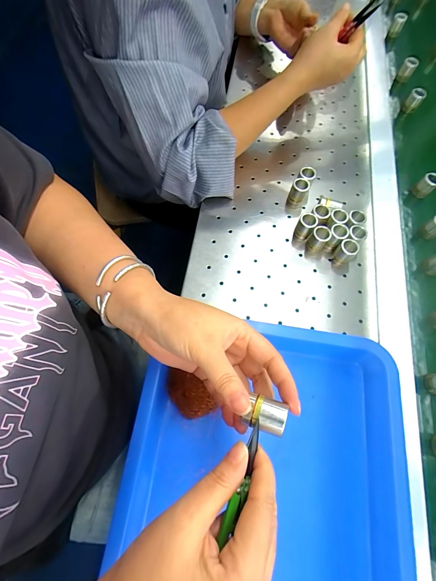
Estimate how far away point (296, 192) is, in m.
0.382
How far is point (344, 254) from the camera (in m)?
0.346
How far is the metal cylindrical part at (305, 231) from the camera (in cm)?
37.0
